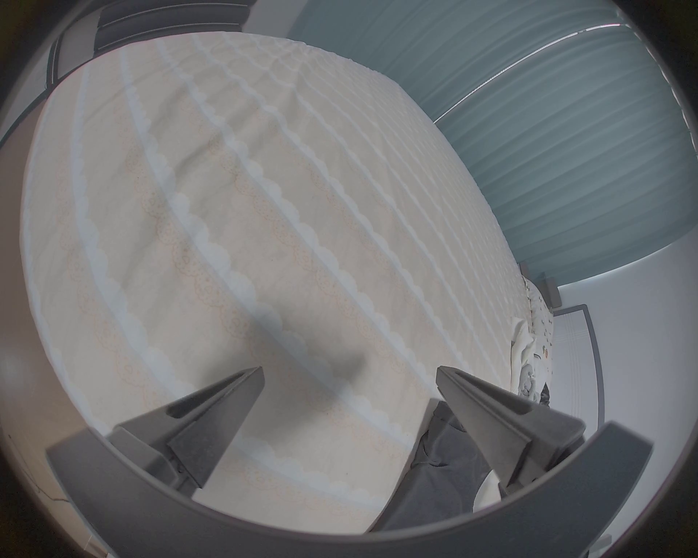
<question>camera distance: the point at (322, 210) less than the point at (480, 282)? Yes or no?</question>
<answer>Yes</answer>
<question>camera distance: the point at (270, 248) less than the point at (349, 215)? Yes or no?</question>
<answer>Yes</answer>
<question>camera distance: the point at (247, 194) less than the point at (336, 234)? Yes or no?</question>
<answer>Yes</answer>
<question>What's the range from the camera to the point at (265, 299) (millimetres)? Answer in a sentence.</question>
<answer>It's roughly 133 mm from the lens.</answer>
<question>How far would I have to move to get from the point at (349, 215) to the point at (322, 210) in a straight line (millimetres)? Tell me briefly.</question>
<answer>Approximately 35 mm.</answer>
